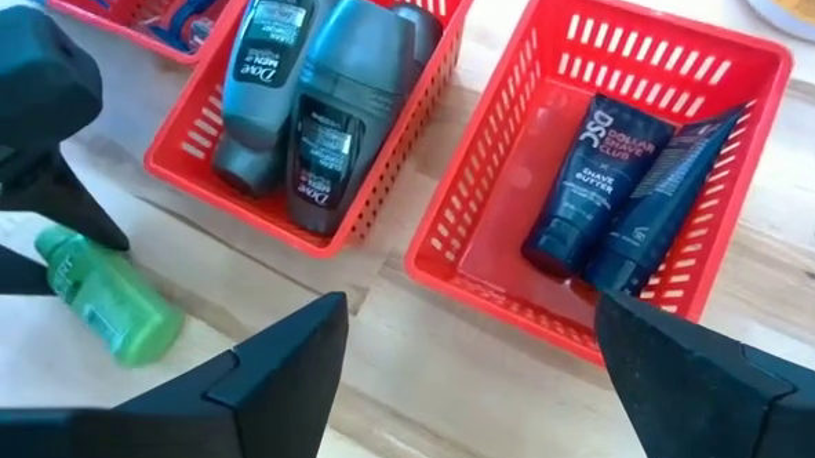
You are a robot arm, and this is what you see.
Which object is more distant from the gripper's fingertips, the green bottle at (115, 301) or the dark grey deodorant bottle at (353, 84)?
A: the dark grey deodorant bottle
B: the green bottle
B

For the dark grey deodorant bottle at (353, 84) to reach the blue tube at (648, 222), which vertical direction in the image does it need to move?
A: up
B: down
B

Which lateral direction should the end effector move to get clear of the blue tube?
A: left
B: right
A

